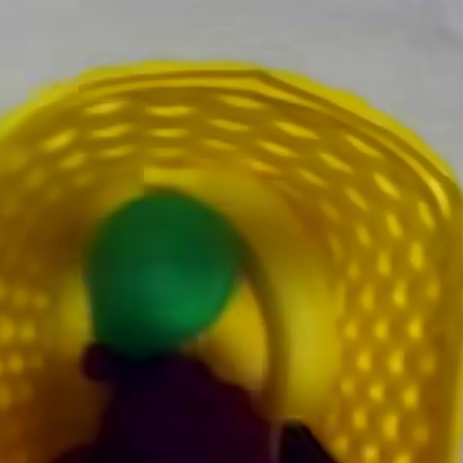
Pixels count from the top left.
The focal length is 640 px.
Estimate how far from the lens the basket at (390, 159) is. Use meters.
0.23
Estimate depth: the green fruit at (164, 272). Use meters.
0.24
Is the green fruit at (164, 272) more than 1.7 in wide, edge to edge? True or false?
True.
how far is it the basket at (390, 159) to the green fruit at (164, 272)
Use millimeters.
96
